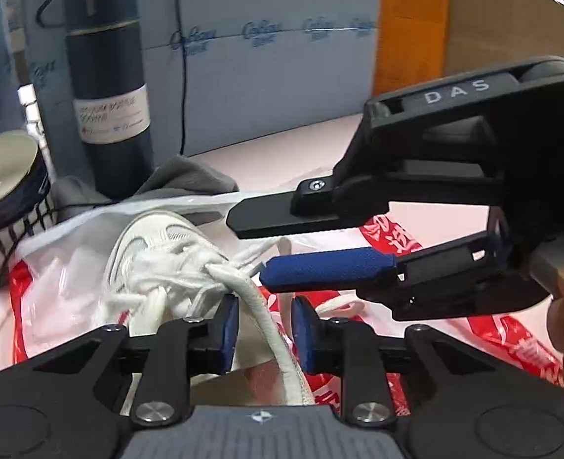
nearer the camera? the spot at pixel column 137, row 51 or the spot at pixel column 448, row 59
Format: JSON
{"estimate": "spot at pixel column 137, row 51"}
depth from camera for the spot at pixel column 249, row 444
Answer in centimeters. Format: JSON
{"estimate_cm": 5.0}
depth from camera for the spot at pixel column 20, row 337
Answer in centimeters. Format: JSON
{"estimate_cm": 18.6}
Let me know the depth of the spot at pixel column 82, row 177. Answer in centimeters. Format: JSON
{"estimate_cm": 34.9}
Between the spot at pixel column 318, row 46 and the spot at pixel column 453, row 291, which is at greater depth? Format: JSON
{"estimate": "spot at pixel column 318, row 46"}
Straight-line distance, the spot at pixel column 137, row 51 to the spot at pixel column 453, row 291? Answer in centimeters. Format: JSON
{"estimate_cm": 28.6}
